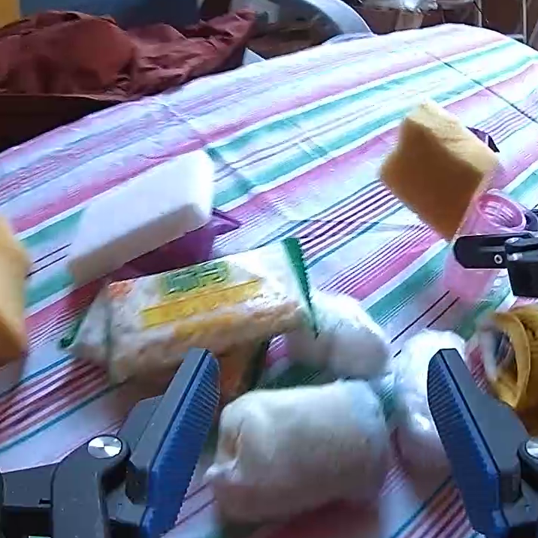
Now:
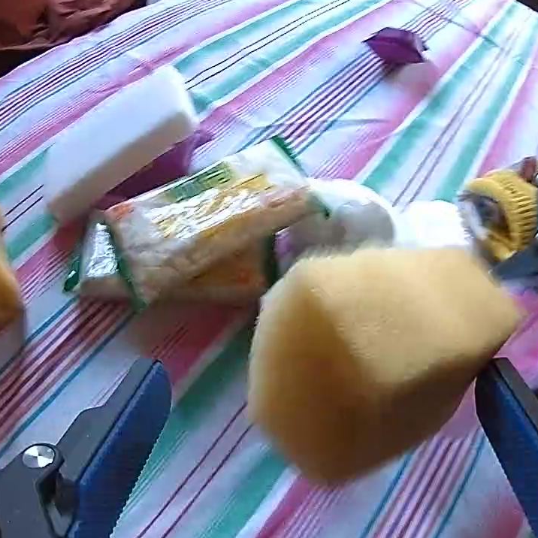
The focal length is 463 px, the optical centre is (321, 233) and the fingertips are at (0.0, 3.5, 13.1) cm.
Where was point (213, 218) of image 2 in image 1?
[196, 316]
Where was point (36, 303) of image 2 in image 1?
[38, 350]
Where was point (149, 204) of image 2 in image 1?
[144, 288]
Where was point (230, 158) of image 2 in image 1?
[234, 257]
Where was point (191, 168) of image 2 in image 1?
[210, 255]
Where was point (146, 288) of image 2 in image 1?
[120, 368]
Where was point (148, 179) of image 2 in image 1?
[163, 260]
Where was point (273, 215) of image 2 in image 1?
[257, 325]
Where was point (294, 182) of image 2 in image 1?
[287, 294]
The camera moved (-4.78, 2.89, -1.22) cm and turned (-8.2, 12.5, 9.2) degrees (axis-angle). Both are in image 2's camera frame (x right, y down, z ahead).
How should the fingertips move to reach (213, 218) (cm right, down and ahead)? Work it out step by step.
In image 1: (196, 316)
Lens distortion: small
With the camera's turn undone = (196, 316) rotated by (8.2, -12.5, -9.2) degrees = (94, 282)
Shift in x = 94 - 213 = -119 px
Pixels from centre = 94 - 321 = -227 px
Depth = (focal length · move right - pixels from centre · move ahead) / shift = (463 · (-4.78) - (-227) · (-1.22)) / (-119) = (-2213.14 - 276.94) / (-119) = -2490.08 / (-119) = 20.9 cm
Right of the camera = (x - centre x) · depth / focal length = (213 - 321) · 20.9 / 463 = -4.9 cm
Down from the camera = (y - centre y) · depth / focal length = (218 - 233) · 20.9 / 463 = -0.7 cm
Offset = (right, down, depth) - fingertips = (-4.9, -0.7, 20.9) - (0.0, 3.5, 13.1) = (-4.9, -4.2, 7.8) cm
Between the fingers? no
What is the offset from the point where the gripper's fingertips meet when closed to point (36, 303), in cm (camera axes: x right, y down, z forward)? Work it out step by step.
In image 1: (38, 350)
Lens distortion: too large to triangulate
Depth by eye ≈ 20.2 cm
Right of the camera ≈ -14.6 cm
Down from the camera ≈ 3.6 cm
Offset = (right, down, depth) - fingertips = (-14.6, 3.6, 20.2) - (0.0, 3.5, 13.1) = (-14.6, 0.1, 7.1) cm
Between the fingers? no
